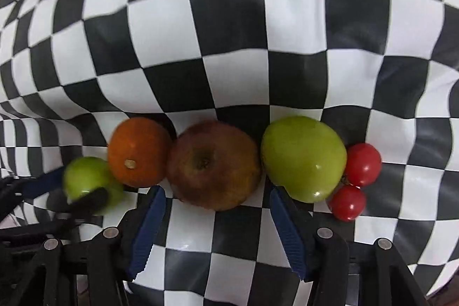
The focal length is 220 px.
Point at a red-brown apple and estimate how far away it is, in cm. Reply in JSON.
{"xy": [213, 166], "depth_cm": 12.9}
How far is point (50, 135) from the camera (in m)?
0.194
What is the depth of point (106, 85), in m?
0.139
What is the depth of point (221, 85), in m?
0.138
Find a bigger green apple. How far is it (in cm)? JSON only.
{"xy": [302, 157], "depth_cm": 12.0}
